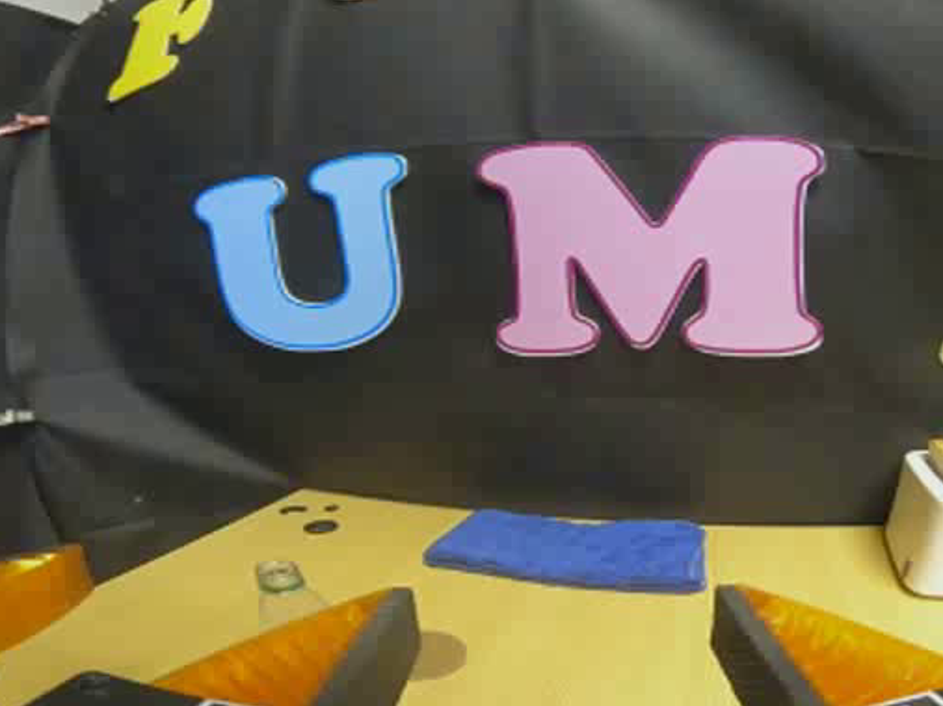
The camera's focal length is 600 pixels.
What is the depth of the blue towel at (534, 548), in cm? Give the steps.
Real span ≈ 35.6 cm
Edges: (438, 542), (704, 559)
Apparent span = √((704 - 438)² + (559 - 542)²) = 267 px
Depth = focal length × real span / apparent span = 600 × 35.6 / 267 = 80.0 cm
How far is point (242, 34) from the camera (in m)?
0.655
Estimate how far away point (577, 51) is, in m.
0.618
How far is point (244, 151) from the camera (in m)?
0.713
